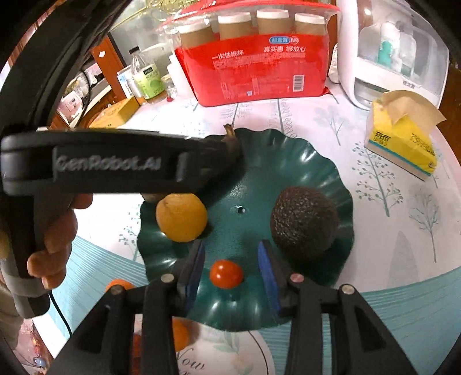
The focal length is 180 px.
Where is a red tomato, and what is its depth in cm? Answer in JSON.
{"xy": [226, 275], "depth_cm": 14.1}
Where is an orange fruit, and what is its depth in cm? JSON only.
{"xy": [181, 215], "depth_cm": 15.5}
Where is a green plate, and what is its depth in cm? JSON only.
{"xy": [276, 161], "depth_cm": 21.4}
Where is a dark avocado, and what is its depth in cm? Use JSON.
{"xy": [304, 221], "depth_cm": 12.1}
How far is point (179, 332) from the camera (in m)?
0.121
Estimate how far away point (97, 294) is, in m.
0.175
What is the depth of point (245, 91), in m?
0.296
